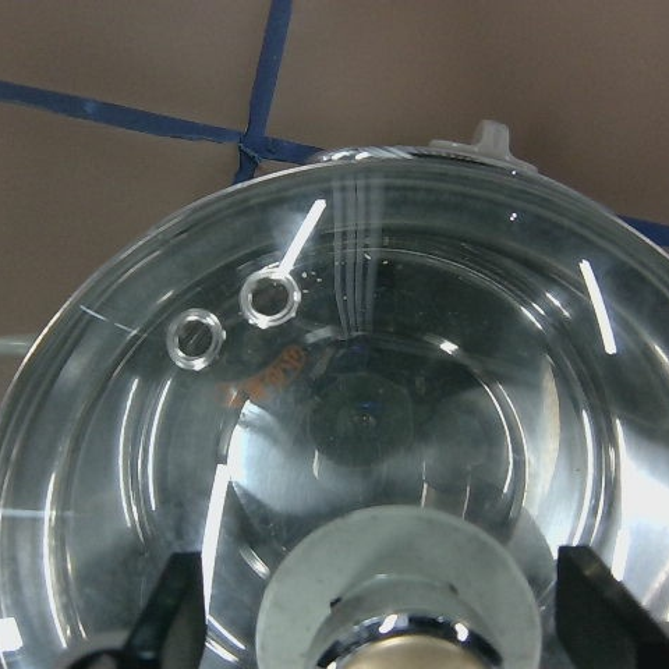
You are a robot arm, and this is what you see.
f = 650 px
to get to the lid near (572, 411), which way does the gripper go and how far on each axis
8 cm to the right / 2 cm up / 9 cm forward.

